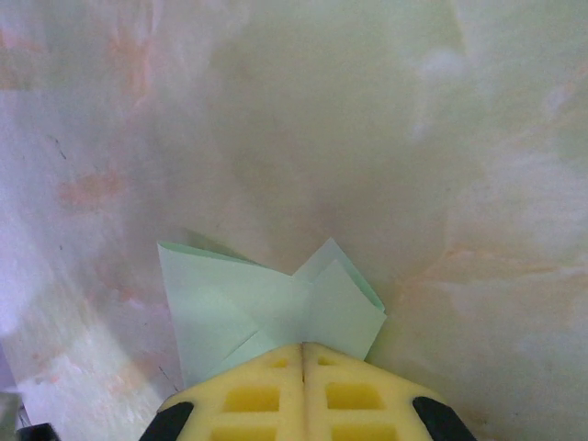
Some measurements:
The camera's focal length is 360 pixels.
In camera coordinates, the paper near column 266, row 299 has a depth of 9.8 cm.
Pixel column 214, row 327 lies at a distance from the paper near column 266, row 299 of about 3.1 cm.
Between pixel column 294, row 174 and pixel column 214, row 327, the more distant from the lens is pixel column 214, row 327.
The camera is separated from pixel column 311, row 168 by 7.8 cm.
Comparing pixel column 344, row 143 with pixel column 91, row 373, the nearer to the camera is pixel column 344, row 143.
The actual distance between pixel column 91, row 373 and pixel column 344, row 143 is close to 25.4 cm.
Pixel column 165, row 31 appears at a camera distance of 9.8 cm.
